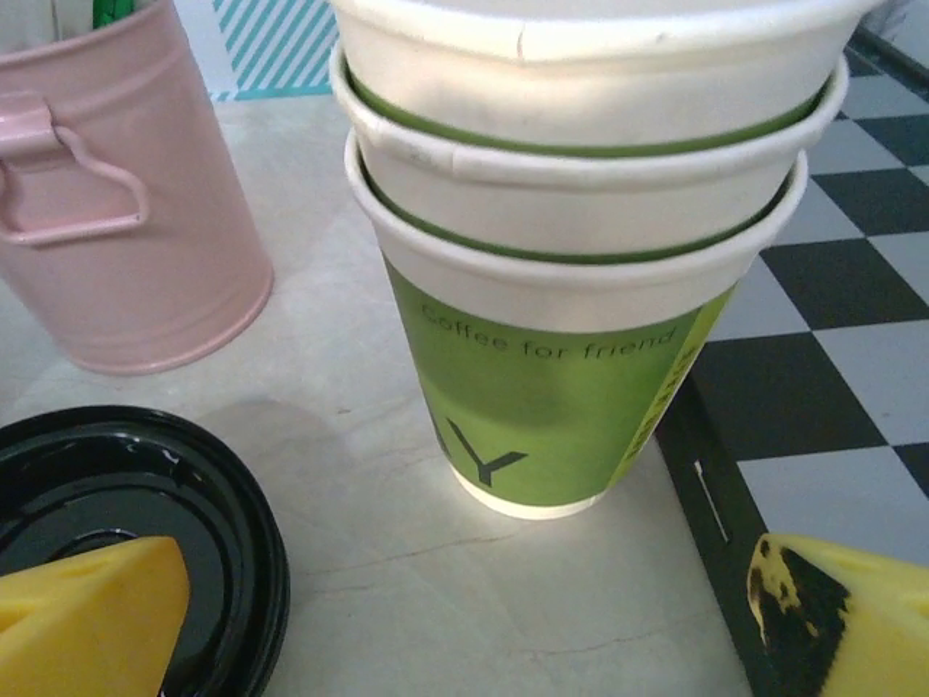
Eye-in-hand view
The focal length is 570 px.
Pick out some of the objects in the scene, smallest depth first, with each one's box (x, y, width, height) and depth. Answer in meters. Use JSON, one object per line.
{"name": "green paper cup", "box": [331, 0, 550, 158], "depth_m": 0.066}
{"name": "green paper cup", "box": [331, 49, 518, 215], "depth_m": 0.080}
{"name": "green paper cup", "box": [345, 135, 462, 383], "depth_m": 0.113}
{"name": "black plastic lid", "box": [0, 407, 289, 290], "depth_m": 0.150}
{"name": "black white checkered board", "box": [659, 51, 270, 645], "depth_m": 0.150}
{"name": "pink metal bucket", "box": [0, 0, 273, 375], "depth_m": 0.177}

